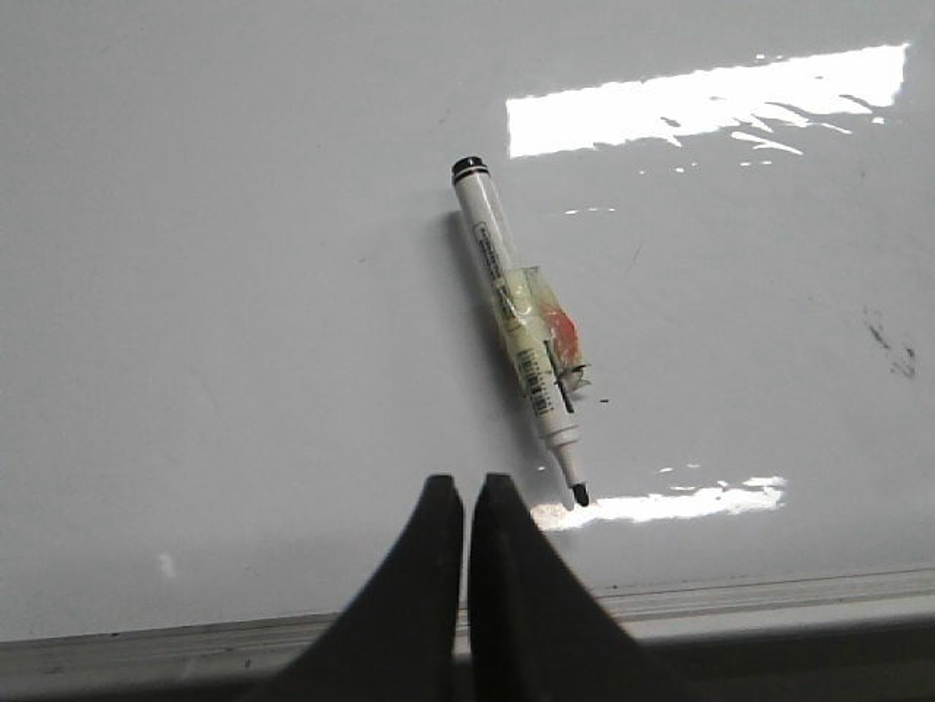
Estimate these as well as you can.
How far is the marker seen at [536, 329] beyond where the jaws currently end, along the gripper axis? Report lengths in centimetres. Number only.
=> 14.4
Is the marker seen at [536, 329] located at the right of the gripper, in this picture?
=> Yes
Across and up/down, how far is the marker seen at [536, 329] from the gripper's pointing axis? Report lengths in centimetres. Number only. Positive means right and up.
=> [2.7, -2.2]
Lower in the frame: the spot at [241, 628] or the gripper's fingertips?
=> The spot at [241, 628]
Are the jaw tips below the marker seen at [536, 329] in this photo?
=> Yes
